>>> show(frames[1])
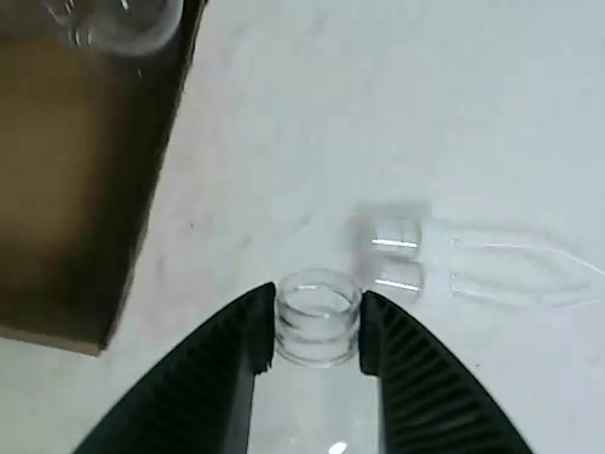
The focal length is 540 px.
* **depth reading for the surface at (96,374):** 0.26 meters
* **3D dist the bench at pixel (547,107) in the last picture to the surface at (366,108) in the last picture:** 0.11 meters
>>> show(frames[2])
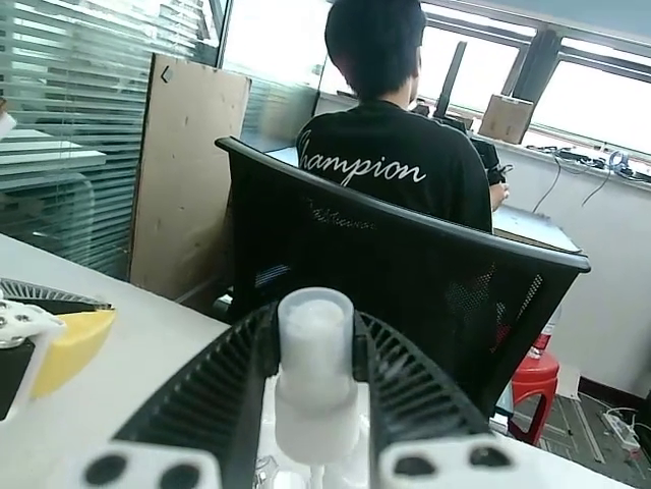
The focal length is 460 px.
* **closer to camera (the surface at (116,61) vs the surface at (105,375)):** the surface at (105,375)
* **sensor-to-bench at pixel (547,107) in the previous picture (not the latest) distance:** 0.32 meters
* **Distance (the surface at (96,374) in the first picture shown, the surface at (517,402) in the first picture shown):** 0.24 meters
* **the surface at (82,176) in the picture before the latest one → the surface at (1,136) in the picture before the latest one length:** 0.04 meters
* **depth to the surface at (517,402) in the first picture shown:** 0.32 meters
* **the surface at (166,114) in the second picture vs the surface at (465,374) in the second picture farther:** the surface at (166,114) in the second picture
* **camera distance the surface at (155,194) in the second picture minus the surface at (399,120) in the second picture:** 0.64 meters
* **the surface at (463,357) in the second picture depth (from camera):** 0.70 meters
